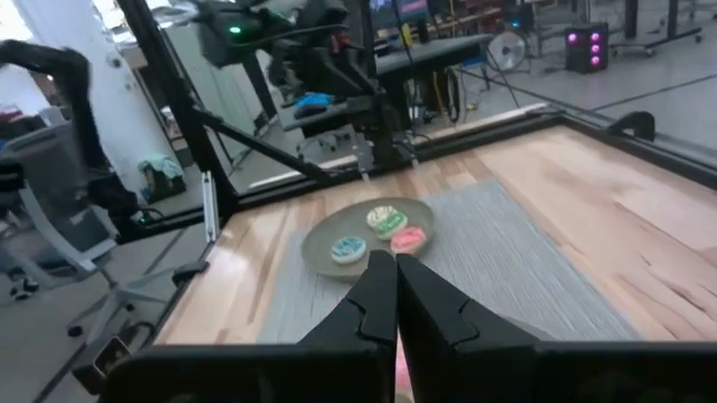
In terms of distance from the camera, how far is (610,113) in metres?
2.77

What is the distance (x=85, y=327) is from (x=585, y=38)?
4842 mm

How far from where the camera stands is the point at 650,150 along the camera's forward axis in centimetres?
52.0

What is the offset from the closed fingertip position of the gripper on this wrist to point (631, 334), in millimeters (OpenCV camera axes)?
(215, 90, 189)

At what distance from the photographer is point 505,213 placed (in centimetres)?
50.6

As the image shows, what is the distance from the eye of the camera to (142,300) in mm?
2108

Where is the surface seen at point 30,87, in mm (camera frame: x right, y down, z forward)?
(-3110, -1097, 3402)

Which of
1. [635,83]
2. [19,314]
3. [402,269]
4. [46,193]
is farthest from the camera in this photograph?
[635,83]

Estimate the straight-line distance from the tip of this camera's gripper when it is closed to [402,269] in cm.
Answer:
1.7

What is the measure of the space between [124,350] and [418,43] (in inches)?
62.32

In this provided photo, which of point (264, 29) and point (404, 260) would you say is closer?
point (404, 260)

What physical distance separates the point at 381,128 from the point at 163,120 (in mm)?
3684

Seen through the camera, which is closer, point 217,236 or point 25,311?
point 217,236

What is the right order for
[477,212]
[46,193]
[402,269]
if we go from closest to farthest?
[402,269] → [477,212] → [46,193]

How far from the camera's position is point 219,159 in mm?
753

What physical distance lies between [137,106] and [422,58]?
3321mm

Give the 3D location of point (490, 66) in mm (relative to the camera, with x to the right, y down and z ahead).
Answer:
(1676, -1764, 4643)

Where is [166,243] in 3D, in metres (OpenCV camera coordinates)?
(-1.507, 0.310, 2.816)

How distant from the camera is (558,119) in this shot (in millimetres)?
734

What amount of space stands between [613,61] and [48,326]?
5.55 metres

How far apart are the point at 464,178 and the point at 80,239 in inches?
77.48

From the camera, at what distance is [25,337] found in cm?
221.9

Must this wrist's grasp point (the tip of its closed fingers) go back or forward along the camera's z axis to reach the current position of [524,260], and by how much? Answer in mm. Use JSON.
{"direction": "forward", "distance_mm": 304}

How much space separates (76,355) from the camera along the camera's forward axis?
1904 millimetres

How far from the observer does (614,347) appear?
3.5 cm

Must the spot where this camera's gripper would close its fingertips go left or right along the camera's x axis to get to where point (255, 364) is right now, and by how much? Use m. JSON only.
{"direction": "left", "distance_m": 0.021}
